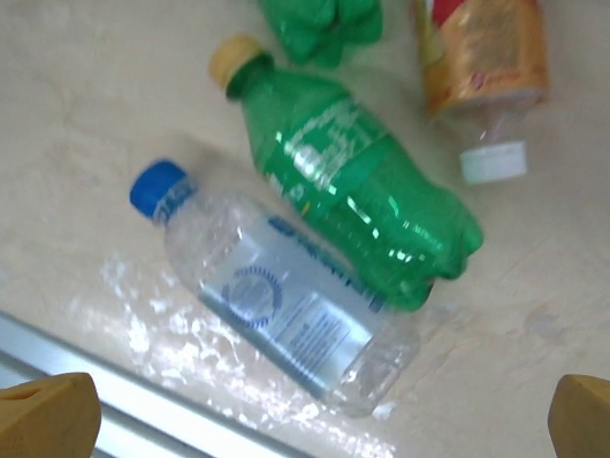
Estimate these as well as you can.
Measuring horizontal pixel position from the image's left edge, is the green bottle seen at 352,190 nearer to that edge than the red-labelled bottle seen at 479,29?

yes

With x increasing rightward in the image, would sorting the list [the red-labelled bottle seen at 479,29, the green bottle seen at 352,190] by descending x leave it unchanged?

yes

